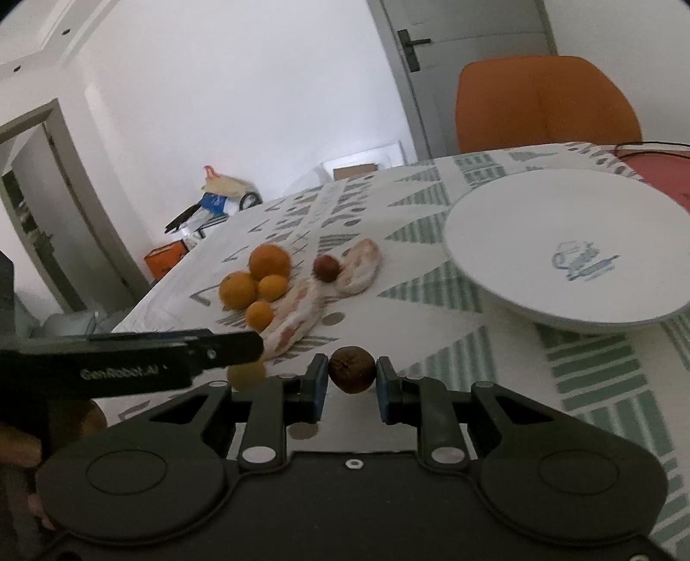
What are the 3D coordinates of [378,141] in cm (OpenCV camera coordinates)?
(13.2, -76.6, 159.5)

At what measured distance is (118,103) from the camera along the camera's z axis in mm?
1615

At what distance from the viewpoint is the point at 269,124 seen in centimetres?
163.6

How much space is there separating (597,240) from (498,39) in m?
1.56

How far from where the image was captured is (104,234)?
2111mm

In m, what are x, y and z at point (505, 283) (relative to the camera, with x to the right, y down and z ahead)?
(0.092, -0.001, 0.181)

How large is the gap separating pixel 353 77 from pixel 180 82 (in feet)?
3.66

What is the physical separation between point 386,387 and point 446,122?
5.457 feet

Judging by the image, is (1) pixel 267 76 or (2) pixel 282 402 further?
(1) pixel 267 76

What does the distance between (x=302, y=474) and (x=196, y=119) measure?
7.147ft

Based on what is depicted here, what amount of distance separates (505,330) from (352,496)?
0.529 ft

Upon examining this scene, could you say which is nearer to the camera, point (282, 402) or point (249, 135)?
point (282, 402)

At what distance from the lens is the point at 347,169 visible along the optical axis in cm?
168.8

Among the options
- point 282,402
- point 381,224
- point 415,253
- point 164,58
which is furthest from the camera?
point 164,58

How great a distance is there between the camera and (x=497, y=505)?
0.04m

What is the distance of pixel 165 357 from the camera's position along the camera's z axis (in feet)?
0.38

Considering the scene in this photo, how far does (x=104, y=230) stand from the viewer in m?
2.09

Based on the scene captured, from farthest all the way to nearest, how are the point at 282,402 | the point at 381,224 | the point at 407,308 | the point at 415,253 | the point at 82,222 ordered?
the point at 82,222, the point at 381,224, the point at 415,253, the point at 407,308, the point at 282,402

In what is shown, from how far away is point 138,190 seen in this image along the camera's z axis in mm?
2054

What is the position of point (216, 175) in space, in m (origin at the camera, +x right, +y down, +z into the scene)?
(-0.882, -0.702, 1.852)

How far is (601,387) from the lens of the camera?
0.12m

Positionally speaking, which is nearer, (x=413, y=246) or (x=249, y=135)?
(x=413, y=246)

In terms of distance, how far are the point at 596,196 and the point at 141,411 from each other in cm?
44.0
